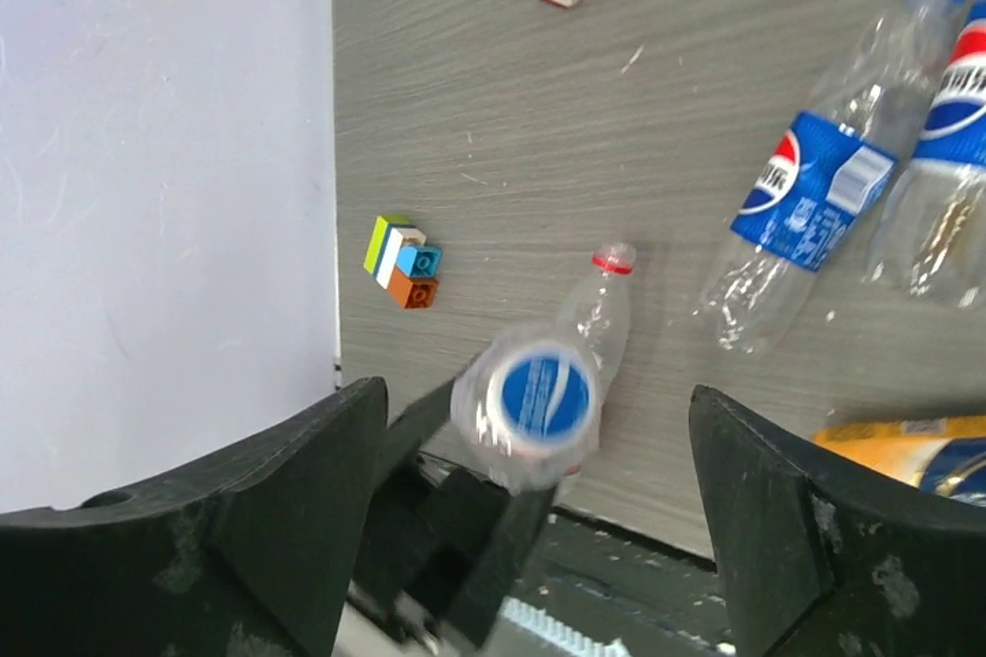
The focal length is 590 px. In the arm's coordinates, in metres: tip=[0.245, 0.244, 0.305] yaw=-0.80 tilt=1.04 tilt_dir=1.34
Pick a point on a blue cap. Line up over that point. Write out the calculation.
Blue cap: pixel (544, 394)
Spot straight below the gripper: (856, 335)
Gap right in the image ~ -0.042 m
Gap up in the image ~ -0.011 m
Image right, in the arm's axes = (cos(yaw), sin(yaw)) = (cos(-0.80), sin(-0.80)) = (0.697, -0.717)
Image up, in the arm's axes = (-sin(yaw), cos(yaw)) = (0.717, 0.697)
Move = gap right * image right + gap up * image up = -0.042 * (0.697, -0.717) + (-0.011) * (0.717, 0.697) = (-0.037, 0.022) m
Goal = tip + move = (0.245, 0.244) + (-0.037, 0.022) = (0.208, 0.266) m
Distance to move = sqrt((-0.037)**2 + 0.022**2) = 0.043 m
Already lined up (within 0.02 m)? 0.043 >= 0.02, so no
